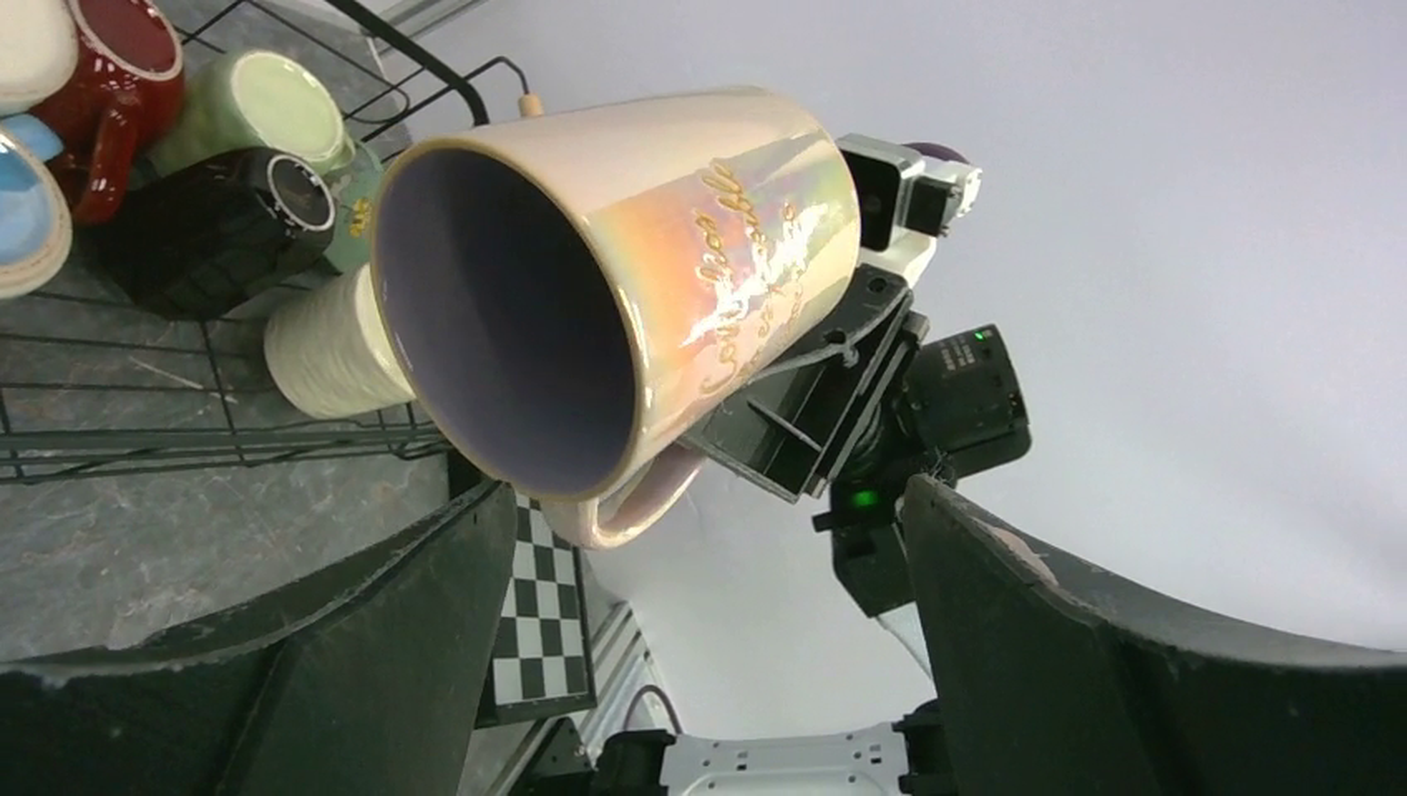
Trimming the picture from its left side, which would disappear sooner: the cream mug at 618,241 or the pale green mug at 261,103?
the pale green mug

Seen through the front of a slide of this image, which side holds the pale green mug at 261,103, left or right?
left

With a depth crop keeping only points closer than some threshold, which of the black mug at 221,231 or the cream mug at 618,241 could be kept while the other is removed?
the cream mug

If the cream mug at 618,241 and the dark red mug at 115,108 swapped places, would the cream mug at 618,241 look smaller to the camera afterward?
yes

